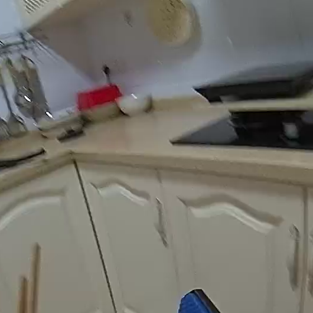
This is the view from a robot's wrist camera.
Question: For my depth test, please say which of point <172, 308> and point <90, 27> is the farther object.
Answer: point <90, 27>

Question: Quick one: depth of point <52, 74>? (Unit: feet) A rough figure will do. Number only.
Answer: 6

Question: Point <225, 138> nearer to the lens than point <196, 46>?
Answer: yes

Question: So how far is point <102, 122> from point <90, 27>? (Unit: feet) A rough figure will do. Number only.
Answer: 2

